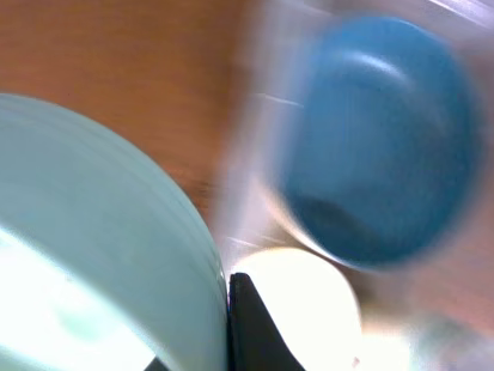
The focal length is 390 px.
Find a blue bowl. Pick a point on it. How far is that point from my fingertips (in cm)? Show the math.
Where the fingertips would meet: pixel (224, 294), depth ≈ 9.5 cm
Blue bowl: pixel (377, 184), depth ≈ 36.2 cm
Forward = object depth - fingertip depth = 36.2 - 9.5 = 26.7 cm
Right of the fingertips ≈ 14.0 cm
Down from the fingertips ≈ -0.7 cm
Distance = √(forward² + right² + down²) = √(26.7² + 14.0² + (-0.7)²) = 30.2 cm
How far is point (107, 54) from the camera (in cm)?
32.6
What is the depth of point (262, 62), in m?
0.37
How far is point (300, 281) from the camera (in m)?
0.31
